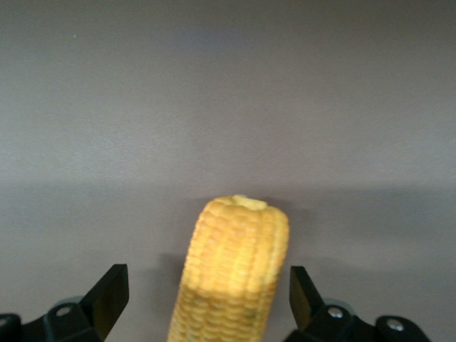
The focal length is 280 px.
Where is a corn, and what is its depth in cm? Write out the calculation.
Position in the image: (238, 247)
Endpoints: (184, 263), (276, 286)
Apparent size = sqrt((276 - 184)**2 + (286 - 263)**2) = 95 px
Real size ~ 4.9 cm
Depth = focal length * real size / apparent size = 280 * 4.9 / 95 = 14.4 cm
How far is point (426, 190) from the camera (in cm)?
16.5
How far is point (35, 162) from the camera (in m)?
0.190
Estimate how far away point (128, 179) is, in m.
0.183
